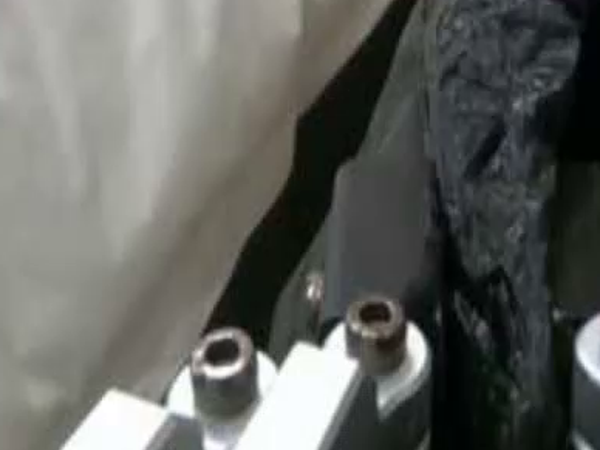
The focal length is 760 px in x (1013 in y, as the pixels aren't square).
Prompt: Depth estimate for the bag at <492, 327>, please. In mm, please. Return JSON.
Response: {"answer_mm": 97}

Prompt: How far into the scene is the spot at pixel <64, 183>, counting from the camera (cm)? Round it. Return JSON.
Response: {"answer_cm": 37}

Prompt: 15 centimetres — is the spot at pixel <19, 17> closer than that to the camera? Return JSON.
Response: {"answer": false}

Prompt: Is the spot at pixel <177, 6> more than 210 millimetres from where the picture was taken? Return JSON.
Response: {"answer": true}

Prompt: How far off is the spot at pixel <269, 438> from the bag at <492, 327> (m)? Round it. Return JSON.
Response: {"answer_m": 0.03}

